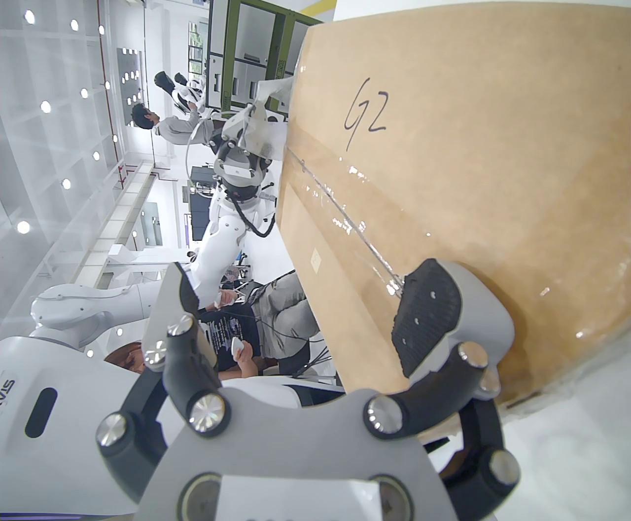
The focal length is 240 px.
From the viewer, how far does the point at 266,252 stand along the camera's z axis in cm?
331.2

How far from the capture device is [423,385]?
63 millimetres

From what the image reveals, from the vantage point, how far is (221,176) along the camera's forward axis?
352 millimetres

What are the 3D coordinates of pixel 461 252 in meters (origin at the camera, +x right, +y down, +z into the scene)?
(0.060, 0.000, 0.090)

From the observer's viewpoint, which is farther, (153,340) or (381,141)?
(381,141)

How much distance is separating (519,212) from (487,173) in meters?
0.018

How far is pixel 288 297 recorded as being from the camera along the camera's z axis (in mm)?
1074

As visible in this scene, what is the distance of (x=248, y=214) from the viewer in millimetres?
405

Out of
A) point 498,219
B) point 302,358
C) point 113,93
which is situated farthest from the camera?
point 113,93

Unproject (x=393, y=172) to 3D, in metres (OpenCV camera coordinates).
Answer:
(0.045, -0.043, 0.124)

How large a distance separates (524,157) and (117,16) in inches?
291.32

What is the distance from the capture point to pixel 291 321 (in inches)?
39.64

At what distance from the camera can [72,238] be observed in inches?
164.08

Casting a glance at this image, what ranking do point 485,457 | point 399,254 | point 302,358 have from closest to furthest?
point 485,457 < point 399,254 < point 302,358

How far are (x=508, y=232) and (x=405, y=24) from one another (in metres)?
0.115

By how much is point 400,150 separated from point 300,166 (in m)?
0.152

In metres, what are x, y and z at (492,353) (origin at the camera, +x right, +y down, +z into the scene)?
(0.056, 0.031, 0.068)

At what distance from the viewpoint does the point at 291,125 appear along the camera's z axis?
0.277 m

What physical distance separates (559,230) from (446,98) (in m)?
0.066

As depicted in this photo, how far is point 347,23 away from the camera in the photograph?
15.7 cm

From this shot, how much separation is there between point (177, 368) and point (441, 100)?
0.139 meters

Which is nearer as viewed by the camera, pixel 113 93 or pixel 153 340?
pixel 153 340

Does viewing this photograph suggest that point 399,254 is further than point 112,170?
No
